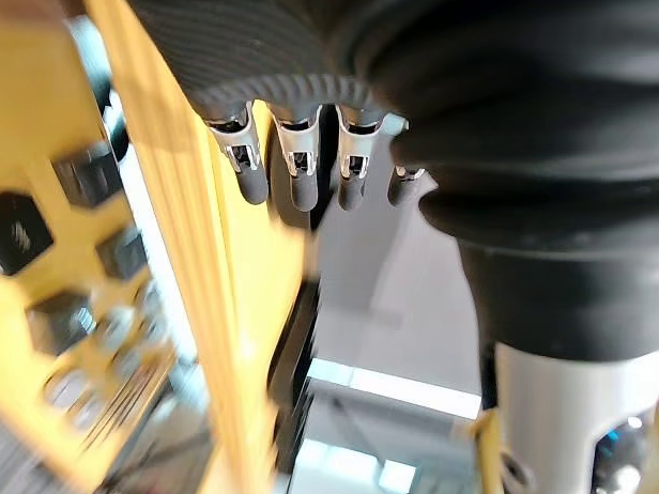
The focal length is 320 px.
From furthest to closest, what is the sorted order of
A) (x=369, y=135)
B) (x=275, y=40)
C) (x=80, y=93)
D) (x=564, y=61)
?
(x=80, y=93), (x=369, y=135), (x=275, y=40), (x=564, y=61)

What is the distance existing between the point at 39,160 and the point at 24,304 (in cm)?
27.0

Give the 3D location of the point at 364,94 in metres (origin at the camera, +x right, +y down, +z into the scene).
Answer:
(0.010, -0.041, 0.088)

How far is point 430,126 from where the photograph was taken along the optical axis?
0.209 feet

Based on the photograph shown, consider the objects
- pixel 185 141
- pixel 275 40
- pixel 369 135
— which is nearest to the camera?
pixel 275 40

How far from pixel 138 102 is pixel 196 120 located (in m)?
0.037

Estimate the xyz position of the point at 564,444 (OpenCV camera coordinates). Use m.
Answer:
(0.064, 0.054, 0.086)

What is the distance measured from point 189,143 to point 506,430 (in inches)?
7.93

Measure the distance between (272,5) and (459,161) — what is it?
1.89 inches

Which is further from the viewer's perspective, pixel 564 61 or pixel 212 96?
pixel 212 96

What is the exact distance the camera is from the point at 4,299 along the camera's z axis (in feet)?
1.931

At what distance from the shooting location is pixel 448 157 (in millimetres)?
63

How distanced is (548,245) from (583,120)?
0.065 feet

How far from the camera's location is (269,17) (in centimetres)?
6.7

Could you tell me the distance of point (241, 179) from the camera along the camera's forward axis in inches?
5.38

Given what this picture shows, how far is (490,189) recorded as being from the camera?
2.41 inches

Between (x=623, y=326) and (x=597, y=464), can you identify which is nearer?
(x=623, y=326)

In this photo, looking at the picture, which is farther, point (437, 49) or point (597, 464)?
point (597, 464)

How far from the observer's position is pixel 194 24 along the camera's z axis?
0.235 feet

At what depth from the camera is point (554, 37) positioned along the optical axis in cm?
4.7

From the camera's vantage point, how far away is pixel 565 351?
68mm

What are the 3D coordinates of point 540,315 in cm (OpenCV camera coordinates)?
(4.7, 1.5, 7.1)

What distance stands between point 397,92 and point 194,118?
15.2 cm
